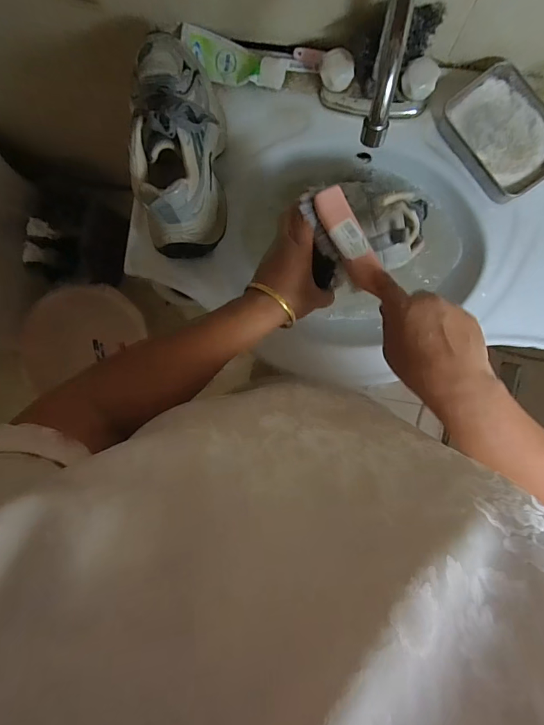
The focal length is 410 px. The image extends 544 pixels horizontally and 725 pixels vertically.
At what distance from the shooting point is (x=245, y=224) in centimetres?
58.0

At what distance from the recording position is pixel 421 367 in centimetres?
31.1

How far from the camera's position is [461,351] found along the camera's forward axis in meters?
0.305

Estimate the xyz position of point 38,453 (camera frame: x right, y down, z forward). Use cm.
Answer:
(-12.6, 4.9, 21.9)

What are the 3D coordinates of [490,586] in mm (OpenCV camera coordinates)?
(89, 91, 165)

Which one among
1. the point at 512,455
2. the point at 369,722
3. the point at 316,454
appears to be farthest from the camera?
the point at 512,455

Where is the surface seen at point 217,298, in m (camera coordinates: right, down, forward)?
(-0.075, -0.088, 0.556)

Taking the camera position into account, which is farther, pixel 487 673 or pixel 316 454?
pixel 316 454

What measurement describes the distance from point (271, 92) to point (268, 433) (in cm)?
50.6

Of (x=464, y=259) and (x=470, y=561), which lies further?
(x=464, y=259)

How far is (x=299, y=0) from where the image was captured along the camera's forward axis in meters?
0.469

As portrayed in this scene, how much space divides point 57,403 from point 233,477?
16.2 centimetres

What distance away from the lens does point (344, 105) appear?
0.525 meters

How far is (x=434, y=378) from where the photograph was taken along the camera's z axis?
0.303 metres

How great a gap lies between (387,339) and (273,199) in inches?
12.92

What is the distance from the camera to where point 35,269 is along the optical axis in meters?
1.080

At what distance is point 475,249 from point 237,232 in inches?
12.74

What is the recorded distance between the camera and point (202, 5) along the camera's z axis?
507 mm

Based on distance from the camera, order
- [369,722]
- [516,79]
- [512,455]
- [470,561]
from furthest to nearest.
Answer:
[516,79] > [512,455] > [470,561] > [369,722]

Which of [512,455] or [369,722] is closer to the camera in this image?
[369,722]

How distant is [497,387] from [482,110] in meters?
0.416

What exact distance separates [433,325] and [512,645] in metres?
0.217

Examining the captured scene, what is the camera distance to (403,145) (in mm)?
552
